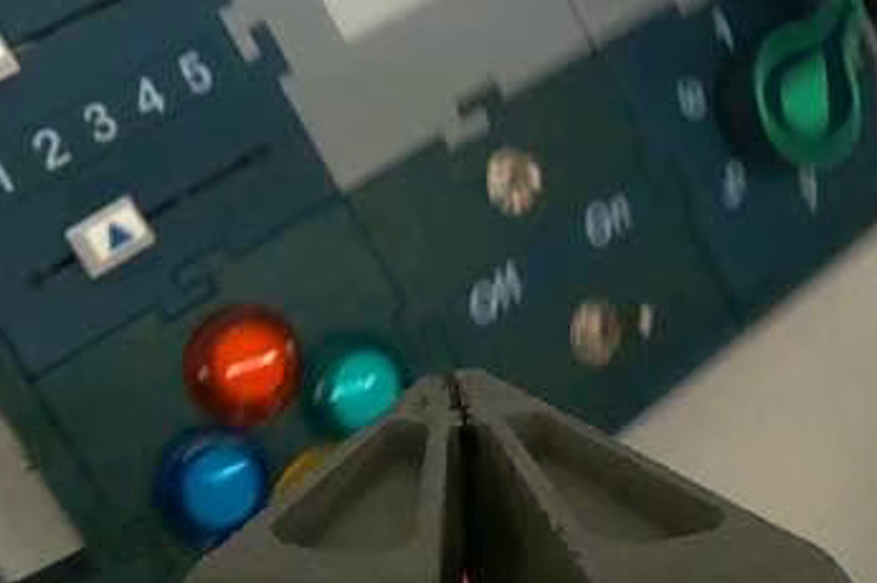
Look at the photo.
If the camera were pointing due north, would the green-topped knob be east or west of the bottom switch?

East

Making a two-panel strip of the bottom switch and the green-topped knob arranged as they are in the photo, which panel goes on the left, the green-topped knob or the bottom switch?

The bottom switch

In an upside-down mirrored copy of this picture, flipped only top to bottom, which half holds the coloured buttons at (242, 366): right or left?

Left

